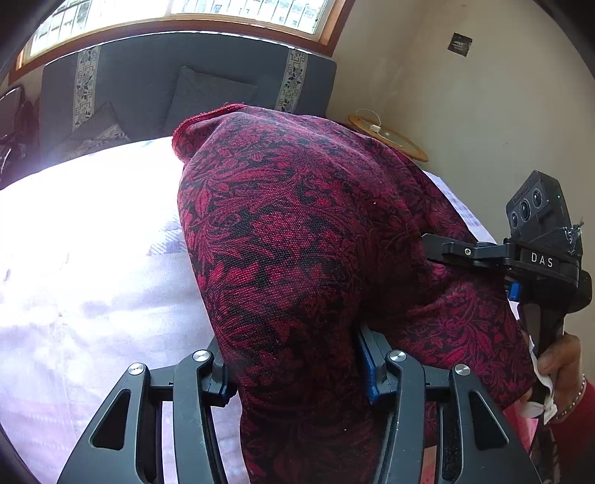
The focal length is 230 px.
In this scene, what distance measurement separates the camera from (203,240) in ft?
0.29

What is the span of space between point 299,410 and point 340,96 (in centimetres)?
161.1

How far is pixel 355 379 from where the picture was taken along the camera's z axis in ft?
0.28

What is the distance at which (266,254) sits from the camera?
0.08m

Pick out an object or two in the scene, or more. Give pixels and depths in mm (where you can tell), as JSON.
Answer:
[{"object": "dark grey sofa", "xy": [144, 77]}, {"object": "small round wooden side table", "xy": [387, 138], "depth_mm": 1055}, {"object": "pale lilac checked cover", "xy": [93, 261]}, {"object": "dark red floral-patterned garment", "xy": [298, 253], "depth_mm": 84}]

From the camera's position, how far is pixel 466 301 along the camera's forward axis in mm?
135

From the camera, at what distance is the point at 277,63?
813mm

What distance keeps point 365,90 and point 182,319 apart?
5.639 ft

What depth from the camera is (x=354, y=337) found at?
0.318ft

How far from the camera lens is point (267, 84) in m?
0.86

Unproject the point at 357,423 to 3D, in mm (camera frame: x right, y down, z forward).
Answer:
(27, 79, 81)

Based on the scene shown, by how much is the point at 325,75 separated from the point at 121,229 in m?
1.25

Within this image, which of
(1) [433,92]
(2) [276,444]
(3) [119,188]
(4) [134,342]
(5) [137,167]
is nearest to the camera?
(2) [276,444]

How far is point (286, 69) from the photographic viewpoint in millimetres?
850

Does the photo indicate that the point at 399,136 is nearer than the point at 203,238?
No

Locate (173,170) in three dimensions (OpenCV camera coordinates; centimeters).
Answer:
(-15.0, -9.8, 23.4)

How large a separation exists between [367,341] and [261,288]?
0.05m

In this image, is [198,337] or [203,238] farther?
[198,337]
